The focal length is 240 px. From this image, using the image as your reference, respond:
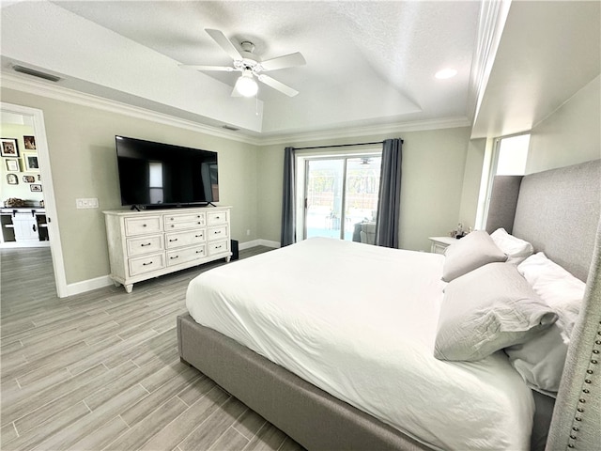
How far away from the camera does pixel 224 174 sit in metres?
4.84

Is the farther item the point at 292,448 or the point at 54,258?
the point at 54,258

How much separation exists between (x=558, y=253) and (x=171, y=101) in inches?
166

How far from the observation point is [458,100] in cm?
285

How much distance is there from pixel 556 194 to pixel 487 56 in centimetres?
103

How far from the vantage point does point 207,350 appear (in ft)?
5.45

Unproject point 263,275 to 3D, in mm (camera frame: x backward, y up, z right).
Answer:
(-1806, -378, -279)

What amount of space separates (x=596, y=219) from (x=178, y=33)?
11.7 ft

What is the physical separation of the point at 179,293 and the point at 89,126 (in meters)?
2.39

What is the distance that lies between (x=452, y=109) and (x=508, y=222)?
1640 mm

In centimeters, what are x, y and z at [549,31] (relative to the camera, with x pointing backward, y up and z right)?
(-106, 86, 110)

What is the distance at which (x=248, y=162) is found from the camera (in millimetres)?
5363

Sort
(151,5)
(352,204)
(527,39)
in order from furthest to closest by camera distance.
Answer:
1. (352,204)
2. (151,5)
3. (527,39)

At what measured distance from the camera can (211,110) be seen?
3746 millimetres

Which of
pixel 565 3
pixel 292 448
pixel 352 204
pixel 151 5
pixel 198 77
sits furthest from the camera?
pixel 352 204

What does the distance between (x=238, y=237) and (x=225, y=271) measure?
3580 mm

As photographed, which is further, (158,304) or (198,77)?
(198,77)

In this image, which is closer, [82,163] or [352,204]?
[82,163]

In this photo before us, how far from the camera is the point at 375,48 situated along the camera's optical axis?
195 centimetres

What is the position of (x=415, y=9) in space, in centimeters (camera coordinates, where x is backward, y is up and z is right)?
(-146, 131, 70)

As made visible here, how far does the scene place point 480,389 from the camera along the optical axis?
0.87m

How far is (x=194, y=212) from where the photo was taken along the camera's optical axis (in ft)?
12.3

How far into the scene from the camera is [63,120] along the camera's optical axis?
2809 mm
